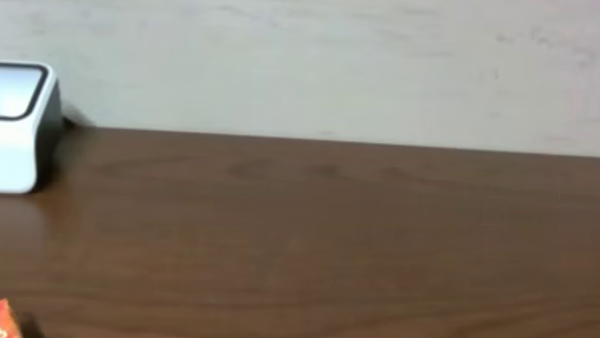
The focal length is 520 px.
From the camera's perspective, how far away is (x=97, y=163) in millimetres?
511

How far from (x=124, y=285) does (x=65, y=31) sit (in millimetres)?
321

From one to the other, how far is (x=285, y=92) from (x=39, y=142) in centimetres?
26.8

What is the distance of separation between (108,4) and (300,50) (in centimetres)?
20.5

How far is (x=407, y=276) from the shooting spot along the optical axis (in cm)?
40.4

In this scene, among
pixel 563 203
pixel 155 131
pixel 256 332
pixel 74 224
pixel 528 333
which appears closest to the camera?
pixel 256 332

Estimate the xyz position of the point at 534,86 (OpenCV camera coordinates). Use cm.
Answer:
(25.8, -9.0, 61.5)

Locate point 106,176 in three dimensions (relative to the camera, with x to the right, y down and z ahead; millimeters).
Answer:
(-188, 7, 493)

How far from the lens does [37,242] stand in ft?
1.26

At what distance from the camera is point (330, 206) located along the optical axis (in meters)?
0.48

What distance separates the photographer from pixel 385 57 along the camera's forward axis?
23.01 inches

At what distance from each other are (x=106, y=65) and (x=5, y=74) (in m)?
0.11

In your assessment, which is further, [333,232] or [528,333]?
[333,232]

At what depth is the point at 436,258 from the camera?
0.43 m

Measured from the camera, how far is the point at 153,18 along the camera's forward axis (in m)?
0.55

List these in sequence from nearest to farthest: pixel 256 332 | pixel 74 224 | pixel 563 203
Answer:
pixel 256 332 < pixel 74 224 < pixel 563 203

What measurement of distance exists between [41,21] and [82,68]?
6.1cm

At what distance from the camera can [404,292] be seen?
1.269 feet

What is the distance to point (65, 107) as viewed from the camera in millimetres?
578

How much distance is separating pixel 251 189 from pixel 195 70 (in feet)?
0.53

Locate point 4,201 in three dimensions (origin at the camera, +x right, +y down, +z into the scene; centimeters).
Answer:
(-25.9, 2.8, 43.1)

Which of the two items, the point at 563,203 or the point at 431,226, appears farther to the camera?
the point at 563,203

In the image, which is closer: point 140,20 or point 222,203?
point 222,203
